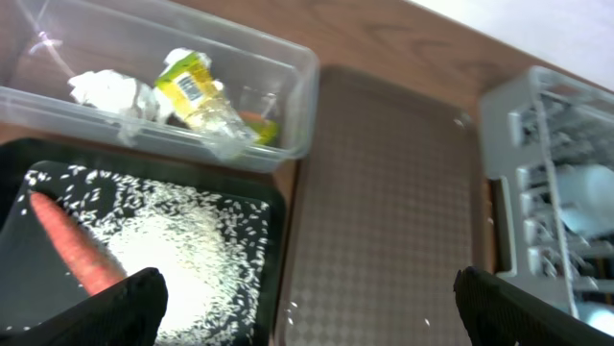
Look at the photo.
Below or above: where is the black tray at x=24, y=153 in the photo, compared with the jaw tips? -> above
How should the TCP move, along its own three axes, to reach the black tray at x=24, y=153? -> left by 0.284 m, down by 0.045 m, forward by 0.213 m
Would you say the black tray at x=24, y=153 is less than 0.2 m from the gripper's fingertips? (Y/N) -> N
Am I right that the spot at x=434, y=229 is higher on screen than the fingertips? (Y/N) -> Y
